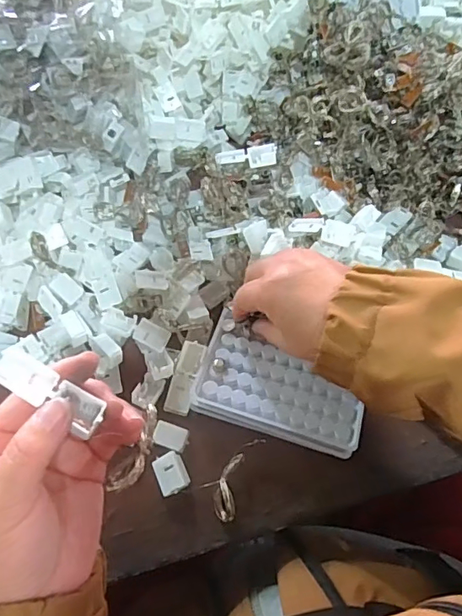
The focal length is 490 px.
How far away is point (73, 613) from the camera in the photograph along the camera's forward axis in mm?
245

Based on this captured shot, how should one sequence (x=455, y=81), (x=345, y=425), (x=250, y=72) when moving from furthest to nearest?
1. (x=250, y=72)
2. (x=455, y=81)
3. (x=345, y=425)

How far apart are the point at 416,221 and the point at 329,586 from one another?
12.80 inches

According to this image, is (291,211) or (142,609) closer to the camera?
(142,609)

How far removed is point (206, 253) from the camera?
1.424 feet

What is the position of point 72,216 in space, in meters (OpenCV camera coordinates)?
(-0.144, -0.083, 0.442)

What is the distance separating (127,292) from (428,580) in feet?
1.029

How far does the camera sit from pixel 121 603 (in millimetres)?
386

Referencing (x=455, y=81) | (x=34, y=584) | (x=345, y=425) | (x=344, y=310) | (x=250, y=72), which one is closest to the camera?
(x=34, y=584)

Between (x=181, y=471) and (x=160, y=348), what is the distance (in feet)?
0.325

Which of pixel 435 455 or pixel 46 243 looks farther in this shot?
pixel 46 243

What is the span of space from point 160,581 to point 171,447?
12.3 centimetres

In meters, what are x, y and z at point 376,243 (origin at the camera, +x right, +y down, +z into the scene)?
(0.128, -0.057, 0.429)

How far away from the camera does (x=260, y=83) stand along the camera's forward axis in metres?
0.515

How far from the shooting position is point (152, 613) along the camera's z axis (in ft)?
1.267

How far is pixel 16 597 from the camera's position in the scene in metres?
0.224

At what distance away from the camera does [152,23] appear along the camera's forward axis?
1.718 ft

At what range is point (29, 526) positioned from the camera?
219mm

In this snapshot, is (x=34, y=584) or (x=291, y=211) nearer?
(x=34, y=584)

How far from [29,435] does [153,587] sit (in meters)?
0.249

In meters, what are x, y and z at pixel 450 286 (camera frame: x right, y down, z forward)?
(0.136, -0.013, 0.302)

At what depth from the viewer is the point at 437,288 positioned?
11.82 inches

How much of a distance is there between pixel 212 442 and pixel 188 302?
11.7 centimetres
